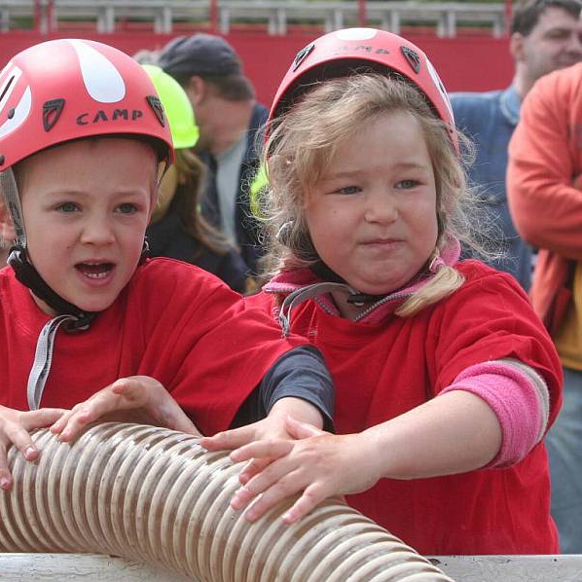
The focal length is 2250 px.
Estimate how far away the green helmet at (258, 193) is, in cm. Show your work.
Endpoints: (262, 163), (254, 216)
True span ≈ 15.1 cm
Span in the image = √((262 − 254)² + (216 − 163)²) = 54 px
Distance = focal length × true span / span in the image = 2250 × 15.1 / 54 = 629.2 cm
